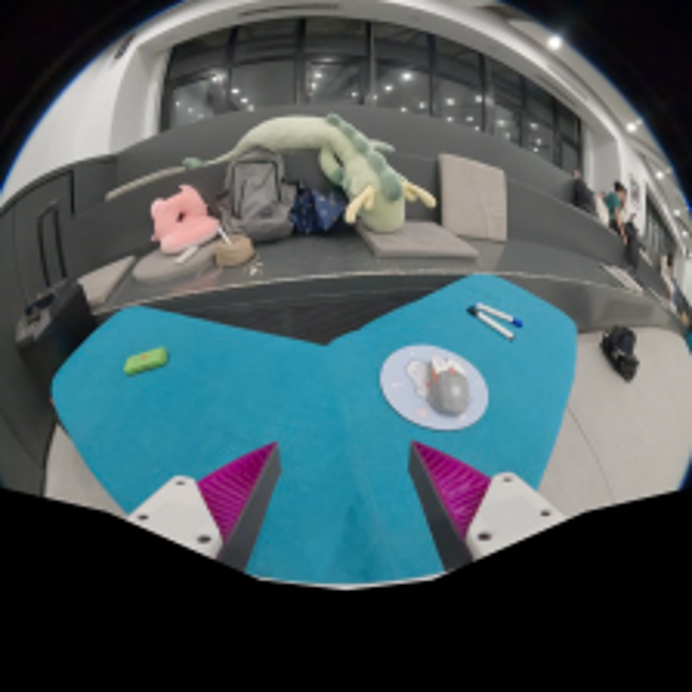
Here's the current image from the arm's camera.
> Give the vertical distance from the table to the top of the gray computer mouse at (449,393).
4.7 centimeters
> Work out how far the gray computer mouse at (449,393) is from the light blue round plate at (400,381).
9.2 centimeters
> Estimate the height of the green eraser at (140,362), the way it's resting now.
2.5 centimeters
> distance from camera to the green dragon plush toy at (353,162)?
93.2 centimeters
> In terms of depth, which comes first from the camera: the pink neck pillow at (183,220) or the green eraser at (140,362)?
the green eraser
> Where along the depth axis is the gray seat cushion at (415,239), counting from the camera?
104.3 centimeters
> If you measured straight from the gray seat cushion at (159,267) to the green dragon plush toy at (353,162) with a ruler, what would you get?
88.6 centimeters
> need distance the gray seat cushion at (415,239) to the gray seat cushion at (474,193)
58.4 centimeters
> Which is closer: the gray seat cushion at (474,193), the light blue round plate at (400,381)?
the light blue round plate
